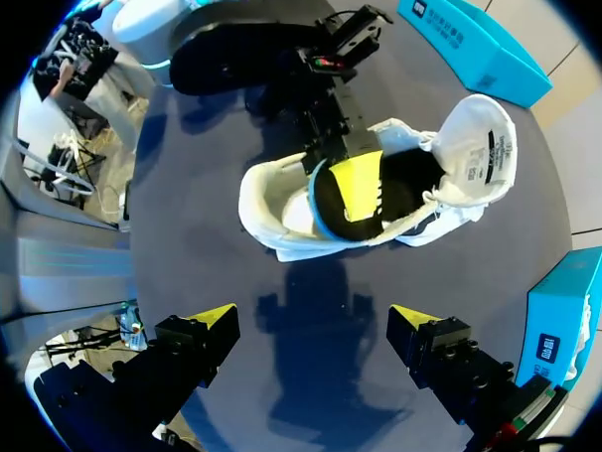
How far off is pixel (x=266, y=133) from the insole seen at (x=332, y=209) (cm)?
18.9 centimetres or so.

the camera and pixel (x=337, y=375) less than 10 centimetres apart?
no

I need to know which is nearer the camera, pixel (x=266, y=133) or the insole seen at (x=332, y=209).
The insole seen at (x=332, y=209), it seems.

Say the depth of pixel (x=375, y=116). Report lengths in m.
Around 0.249 metres.

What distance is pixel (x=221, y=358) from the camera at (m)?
The depth is 0.077 metres.

